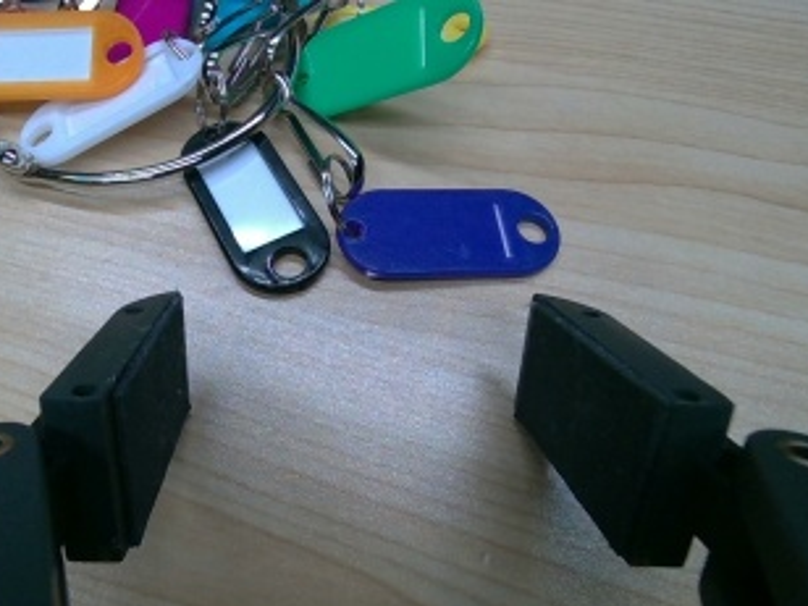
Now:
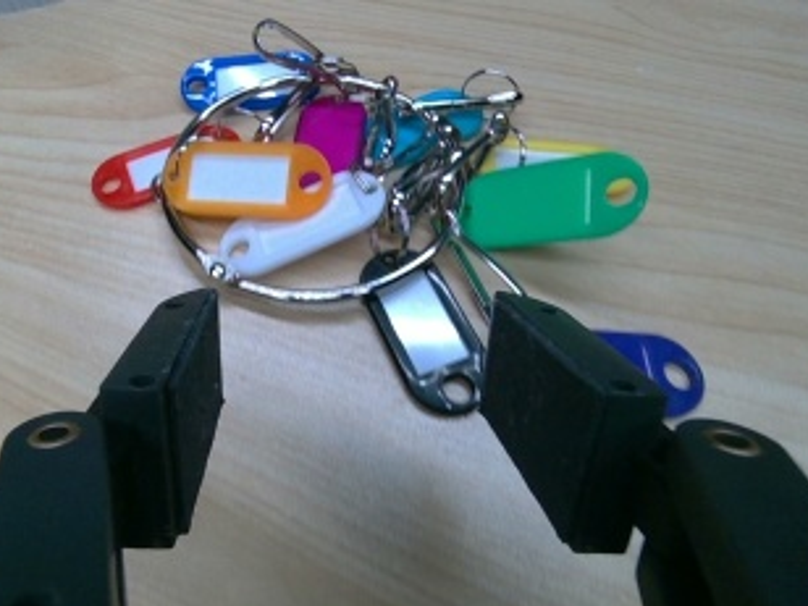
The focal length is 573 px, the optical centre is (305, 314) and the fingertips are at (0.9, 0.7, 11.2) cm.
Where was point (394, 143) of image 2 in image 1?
[216, 7]
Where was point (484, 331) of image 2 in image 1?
[321, 204]
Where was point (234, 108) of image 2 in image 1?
out of view
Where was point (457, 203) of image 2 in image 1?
[289, 67]
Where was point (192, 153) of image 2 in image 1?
out of view
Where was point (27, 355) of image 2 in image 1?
out of view
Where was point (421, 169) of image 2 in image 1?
[246, 32]
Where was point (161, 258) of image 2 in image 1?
out of view
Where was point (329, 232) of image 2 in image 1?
[139, 106]
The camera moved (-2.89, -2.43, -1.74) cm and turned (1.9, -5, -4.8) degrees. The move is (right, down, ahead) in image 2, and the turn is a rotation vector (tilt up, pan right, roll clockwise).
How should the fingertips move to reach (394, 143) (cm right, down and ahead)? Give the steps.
Same point in image 1: (216, 7)
Lens distortion: small
With the camera's turn undone = (216, 7) rotated by (-1.9, 5, 4.8) degrees = (292, 29)
Parallax in y = 29 - 143 = -114 px
Pixels from centre = 29 - 314 = -285 px
Depth = (focal length * move down - pixels from centre * move ahead) / parallax = (573 * (-2.43) - (-285) * (-1.74)) / (-114) = (-1392.39 - 495.9) / (-114) = -1888.29 / (-114) = 16.6 cm
Right of the camera = (x - centre x) * depth / focal length = (394 - 305) * 16.6 / 573 = 2.6 cm
Down from the camera = (y - centre y) * depth / focal length = (143 - 314) * 16.6 / 573 = -5.0 cm
Offset = (right, down, depth) - fingertips = (2.6, -5.0, 16.6) - (0.9, 0.7, 11.2) = (1.7, -5.7, 5.4) cm
Is that point where the fingertips would close? no
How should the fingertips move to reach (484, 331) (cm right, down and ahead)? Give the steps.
Same point in image 1: (321, 204)
Lens distortion: small
With the camera's turn undone = (321, 204) rotated by (-1.9, 5, 4.8) degrees = (379, 227)
Parallax in x = 379 - 484 = -105 px
Pixels from centre = 379 - 305 = 74 px
Depth = (focal length * move right - pixels from centre * move ahead) / parallax = (573 * (-2.89) - 74 * (-1.74)) / (-105) = (-1655.97 - (-128.76)) / (-105) = -1527.21 / (-105) = 14.5 cm
Right of the camera = (x - centre x) * depth / focal length = (484 - 305) * 14.5 / 573 = 4.5 cm
Down from the camera = (y - centre y) * depth / focal length = (331 - 314) * 14.5 / 573 = 0.4 cm
Offset = (right, down, depth) - fingertips = (4.5, 0.4, 14.5) - (0.9, 0.7, 11.2) = (3.6, -0.3, 3.3) cm
Is that point where the fingertips would close? no
